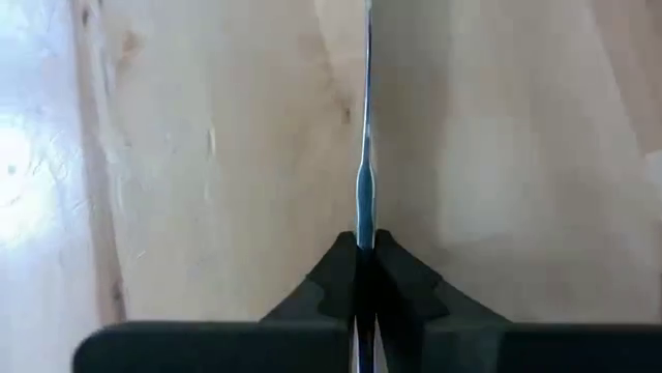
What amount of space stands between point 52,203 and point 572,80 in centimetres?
16.7

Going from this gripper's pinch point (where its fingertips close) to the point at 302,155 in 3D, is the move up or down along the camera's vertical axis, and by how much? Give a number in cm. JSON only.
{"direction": "up", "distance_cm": 2.9}

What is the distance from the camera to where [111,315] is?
0.349 feet

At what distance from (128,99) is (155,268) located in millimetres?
56

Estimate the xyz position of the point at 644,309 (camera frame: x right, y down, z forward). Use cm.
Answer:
(8.4, 3.2, 8.9)

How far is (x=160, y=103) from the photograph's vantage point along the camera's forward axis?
109mm

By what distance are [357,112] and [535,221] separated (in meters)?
0.06

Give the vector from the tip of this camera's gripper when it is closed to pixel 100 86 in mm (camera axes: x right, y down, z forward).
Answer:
(-88, -54, 2)

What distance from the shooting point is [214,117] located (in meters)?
0.11

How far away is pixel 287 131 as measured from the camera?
0.339 ft

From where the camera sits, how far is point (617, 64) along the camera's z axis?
3.68 inches

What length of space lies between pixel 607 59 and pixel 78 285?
0.576 ft

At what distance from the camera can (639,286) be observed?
0.09 m

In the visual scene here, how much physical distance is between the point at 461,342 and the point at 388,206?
0.184ft

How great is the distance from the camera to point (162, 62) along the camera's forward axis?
4.30 inches

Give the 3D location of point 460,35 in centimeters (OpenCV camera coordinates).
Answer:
(3.8, -4.6, 9.9)

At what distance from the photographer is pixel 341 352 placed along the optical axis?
0.03 m

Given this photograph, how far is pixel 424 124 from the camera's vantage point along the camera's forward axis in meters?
0.10

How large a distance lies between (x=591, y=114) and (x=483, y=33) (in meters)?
0.04

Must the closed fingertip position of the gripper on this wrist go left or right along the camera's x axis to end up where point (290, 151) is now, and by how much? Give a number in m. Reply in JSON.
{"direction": "left", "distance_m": 0.023}

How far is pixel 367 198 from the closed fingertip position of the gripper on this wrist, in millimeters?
19

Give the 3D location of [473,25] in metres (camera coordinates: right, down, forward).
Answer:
(0.042, -0.049, 0.099)
